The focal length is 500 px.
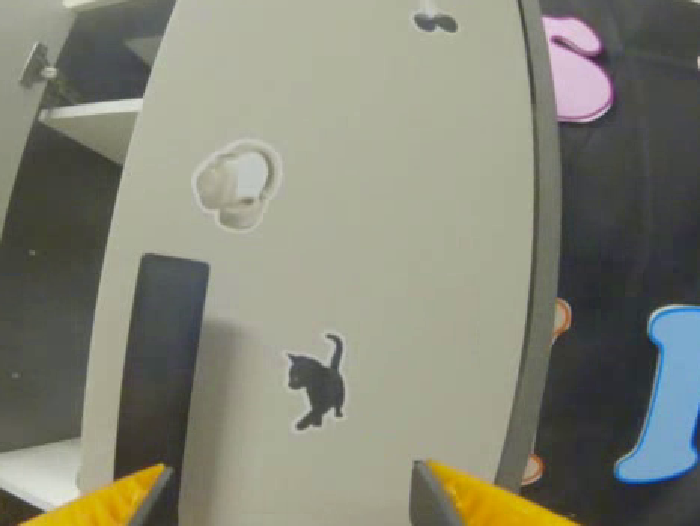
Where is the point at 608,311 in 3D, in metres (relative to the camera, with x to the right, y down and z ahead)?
(0.373, 0.075, 0.620)

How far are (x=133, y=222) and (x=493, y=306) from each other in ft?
0.716

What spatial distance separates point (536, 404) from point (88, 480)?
0.936ft

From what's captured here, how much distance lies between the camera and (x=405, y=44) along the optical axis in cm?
29.1

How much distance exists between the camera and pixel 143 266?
23.0cm

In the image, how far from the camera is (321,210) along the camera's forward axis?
26.5cm

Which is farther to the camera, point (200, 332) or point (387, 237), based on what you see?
point (387, 237)

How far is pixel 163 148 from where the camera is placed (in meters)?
0.238

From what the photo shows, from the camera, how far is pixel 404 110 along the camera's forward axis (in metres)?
0.286

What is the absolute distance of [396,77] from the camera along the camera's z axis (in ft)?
0.939

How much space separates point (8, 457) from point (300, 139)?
526mm

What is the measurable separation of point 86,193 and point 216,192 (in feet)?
1.352

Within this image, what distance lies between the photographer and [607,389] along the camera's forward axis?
0.609m

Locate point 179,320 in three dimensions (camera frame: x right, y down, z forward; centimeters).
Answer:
(-8.7, 3.3, 23.5)

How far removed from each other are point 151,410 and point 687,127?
840 millimetres

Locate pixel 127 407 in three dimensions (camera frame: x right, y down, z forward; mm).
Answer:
(-114, 86, 221)

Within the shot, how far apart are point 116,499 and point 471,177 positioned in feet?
0.893

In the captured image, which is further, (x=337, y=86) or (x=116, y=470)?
(x=337, y=86)

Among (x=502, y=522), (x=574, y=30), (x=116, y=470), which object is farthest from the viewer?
(x=574, y=30)

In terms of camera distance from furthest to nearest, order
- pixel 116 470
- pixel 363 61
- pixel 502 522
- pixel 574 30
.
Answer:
pixel 574 30, pixel 363 61, pixel 116 470, pixel 502 522

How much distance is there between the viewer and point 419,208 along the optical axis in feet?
0.930

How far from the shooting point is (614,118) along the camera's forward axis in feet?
2.121
